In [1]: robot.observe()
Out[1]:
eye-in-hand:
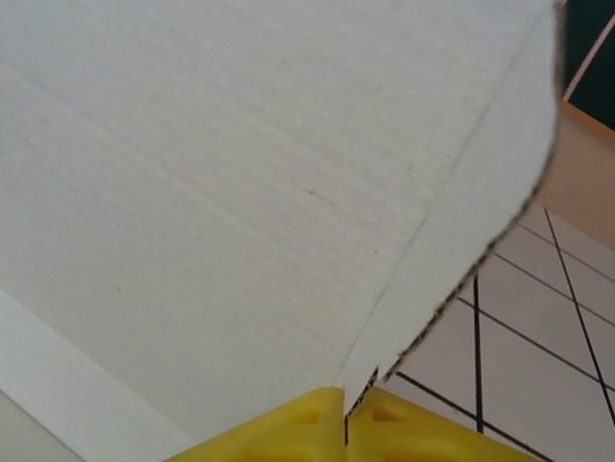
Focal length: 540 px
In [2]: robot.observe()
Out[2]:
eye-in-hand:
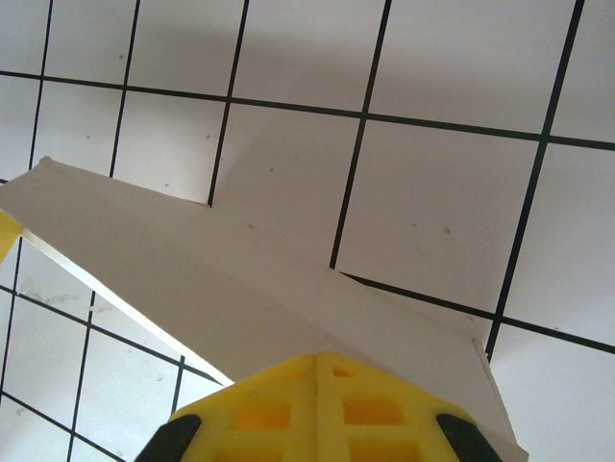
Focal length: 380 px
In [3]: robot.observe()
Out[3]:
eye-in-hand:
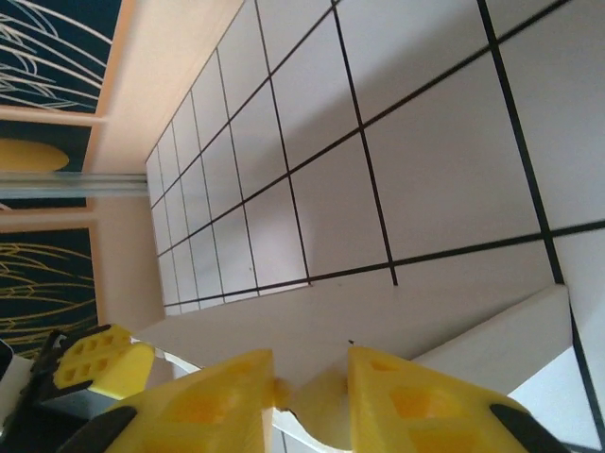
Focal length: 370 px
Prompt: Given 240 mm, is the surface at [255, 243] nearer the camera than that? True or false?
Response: false

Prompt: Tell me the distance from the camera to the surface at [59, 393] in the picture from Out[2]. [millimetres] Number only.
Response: 337

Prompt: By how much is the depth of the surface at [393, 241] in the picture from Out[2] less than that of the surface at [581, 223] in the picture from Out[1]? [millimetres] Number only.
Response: 372

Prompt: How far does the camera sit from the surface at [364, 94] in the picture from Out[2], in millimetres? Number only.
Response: 234

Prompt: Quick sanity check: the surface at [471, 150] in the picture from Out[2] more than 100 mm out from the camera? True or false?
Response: true

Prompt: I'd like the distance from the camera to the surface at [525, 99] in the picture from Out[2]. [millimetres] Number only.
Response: 203

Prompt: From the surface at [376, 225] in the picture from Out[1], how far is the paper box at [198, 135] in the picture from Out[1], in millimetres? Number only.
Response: 41

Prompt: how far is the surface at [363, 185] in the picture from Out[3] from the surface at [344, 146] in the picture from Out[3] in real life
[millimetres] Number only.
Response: 36

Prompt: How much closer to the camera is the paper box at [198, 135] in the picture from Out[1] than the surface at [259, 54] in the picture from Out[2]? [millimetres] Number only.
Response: 154

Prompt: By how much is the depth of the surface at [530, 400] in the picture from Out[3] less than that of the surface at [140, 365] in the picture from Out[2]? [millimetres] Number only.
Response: 115

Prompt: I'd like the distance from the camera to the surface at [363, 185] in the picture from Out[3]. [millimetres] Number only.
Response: 273

